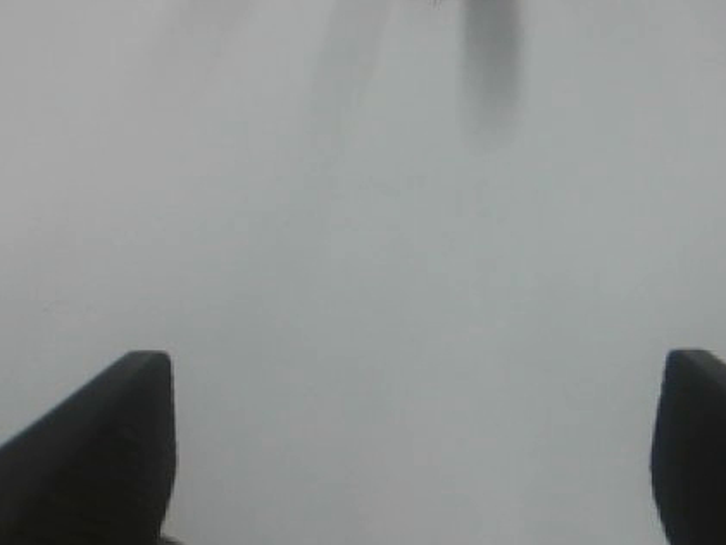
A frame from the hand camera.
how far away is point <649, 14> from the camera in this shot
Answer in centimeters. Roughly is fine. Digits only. 48
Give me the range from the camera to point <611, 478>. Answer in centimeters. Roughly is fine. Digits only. 34
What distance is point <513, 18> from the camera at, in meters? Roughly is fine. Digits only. 0.49
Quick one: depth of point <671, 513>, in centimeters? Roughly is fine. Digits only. 12
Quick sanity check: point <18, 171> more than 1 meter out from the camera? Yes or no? no
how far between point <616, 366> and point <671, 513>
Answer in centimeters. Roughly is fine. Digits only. 26
